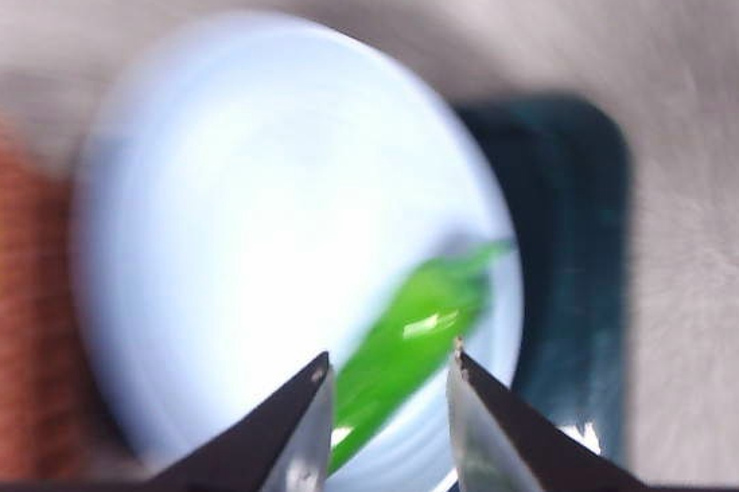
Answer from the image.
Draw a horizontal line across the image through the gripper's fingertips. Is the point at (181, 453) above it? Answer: no
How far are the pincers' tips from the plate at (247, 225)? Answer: about 166 millimetres
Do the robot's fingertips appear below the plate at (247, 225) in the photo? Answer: yes
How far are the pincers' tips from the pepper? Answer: about 81 millimetres
